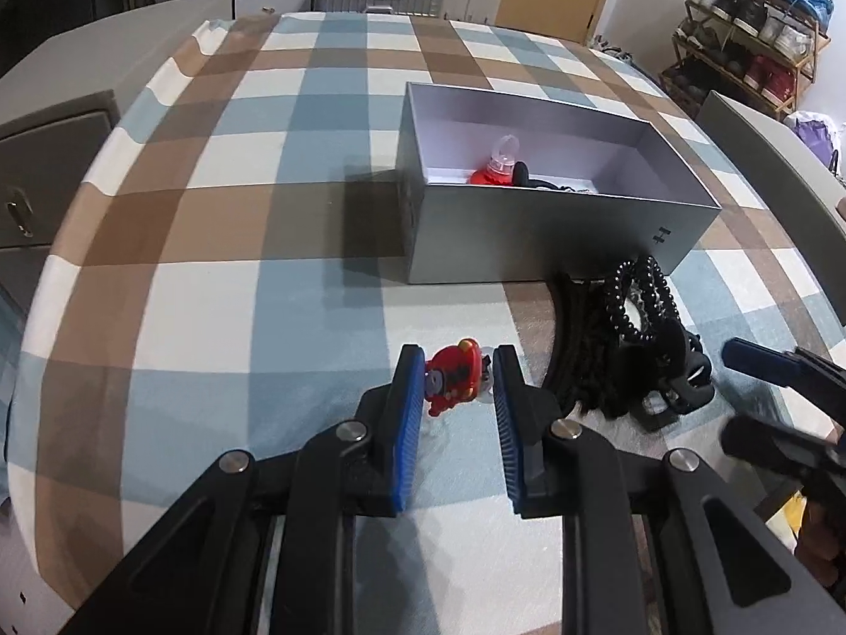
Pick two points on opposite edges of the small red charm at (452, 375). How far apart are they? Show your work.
Real span: about 1.9 cm
Edge pixels: (440, 349), (464, 402)
Span in the image = sqrt((464 - 440)^2 + (402 - 349)^2) = 58 px
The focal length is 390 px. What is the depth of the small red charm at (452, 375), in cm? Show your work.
Distance from the camera = focal length * real span / span in the image = 390 * 1.9 / 58 = 12.8 cm
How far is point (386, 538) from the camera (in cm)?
11.7
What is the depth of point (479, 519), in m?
0.128
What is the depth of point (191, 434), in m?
0.121
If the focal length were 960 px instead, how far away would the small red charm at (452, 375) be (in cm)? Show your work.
Distance from the camera = focal length * real span / span in the image = 960 * 1.9 / 58 = 31.4 cm
